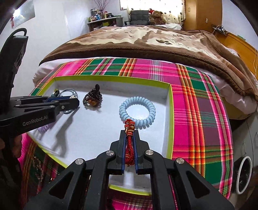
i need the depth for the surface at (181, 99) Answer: Roughly 16.1 centimetres.
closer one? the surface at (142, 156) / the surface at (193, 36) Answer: The surface at (142, 156).
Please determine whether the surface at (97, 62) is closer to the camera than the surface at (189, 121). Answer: No.
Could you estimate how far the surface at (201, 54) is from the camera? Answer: Roughly 42.0 centimetres.
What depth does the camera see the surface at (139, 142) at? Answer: Roughly 8.9 centimetres.
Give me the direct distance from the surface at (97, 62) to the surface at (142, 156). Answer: Roughly 28.6 centimetres.
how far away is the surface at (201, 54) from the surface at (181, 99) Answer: Roughly 54.6 centimetres.
